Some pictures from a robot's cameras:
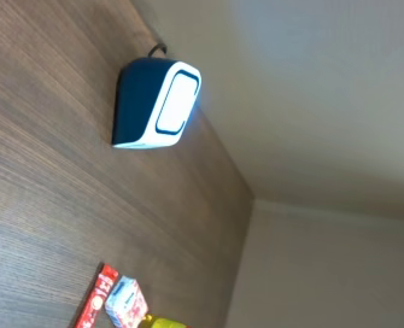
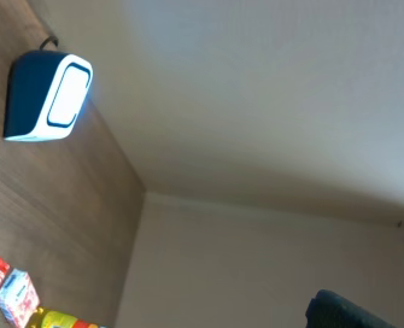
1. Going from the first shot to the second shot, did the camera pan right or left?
right
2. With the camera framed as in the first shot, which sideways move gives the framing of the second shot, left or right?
right
